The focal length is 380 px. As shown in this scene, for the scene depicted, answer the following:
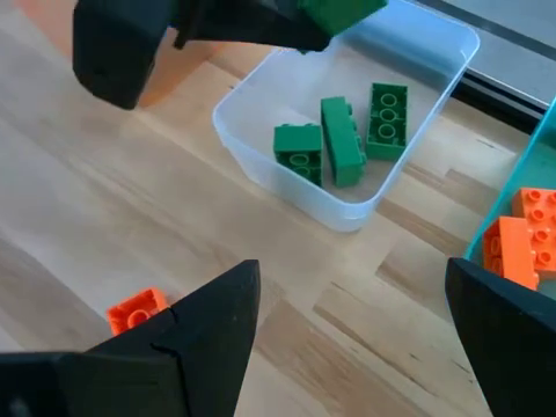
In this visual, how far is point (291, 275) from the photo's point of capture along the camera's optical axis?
27.3cm

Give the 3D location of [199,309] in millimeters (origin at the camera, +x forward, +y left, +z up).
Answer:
(77, 15, -20)

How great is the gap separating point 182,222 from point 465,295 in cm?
24.3

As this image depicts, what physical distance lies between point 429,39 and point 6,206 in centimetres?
37.0

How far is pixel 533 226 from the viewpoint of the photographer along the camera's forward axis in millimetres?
245

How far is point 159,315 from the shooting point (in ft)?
0.249

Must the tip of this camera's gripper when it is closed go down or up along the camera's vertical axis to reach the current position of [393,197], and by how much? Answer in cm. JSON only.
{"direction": "up", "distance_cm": 2.8}

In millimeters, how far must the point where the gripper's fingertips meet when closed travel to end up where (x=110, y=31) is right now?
115

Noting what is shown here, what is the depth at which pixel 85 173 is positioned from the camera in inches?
12.95

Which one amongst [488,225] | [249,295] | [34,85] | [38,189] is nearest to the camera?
[249,295]

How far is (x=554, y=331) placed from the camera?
5.8 cm

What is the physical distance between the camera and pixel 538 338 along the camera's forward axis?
6.2cm

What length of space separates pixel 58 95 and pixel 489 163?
15.44 inches

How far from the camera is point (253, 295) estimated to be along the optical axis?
100 millimetres

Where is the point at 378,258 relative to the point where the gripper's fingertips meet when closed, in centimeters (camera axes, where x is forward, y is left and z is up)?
(16.6, -5.2, -1.9)

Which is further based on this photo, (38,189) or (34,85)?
(34,85)

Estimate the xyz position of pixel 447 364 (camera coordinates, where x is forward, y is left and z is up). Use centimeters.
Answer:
(23.7, -11.3, -10.4)

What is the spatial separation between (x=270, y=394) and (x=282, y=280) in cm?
7.4

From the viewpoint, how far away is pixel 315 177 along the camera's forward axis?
0.277 meters

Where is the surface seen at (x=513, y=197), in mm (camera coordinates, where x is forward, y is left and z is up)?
(273, -184, 9)

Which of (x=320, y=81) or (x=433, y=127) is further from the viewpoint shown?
(x=320, y=81)

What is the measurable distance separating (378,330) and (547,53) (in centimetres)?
169.7

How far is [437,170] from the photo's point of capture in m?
0.298

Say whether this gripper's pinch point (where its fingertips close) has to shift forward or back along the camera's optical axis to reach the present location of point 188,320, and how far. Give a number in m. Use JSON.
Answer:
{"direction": "back", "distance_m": 0.035}

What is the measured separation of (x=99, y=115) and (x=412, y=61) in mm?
289

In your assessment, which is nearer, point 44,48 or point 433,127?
point 433,127

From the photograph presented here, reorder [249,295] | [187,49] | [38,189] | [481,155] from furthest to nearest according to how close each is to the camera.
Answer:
1. [187,49]
2. [38,189]
3. [481,155]
4. [249,295]
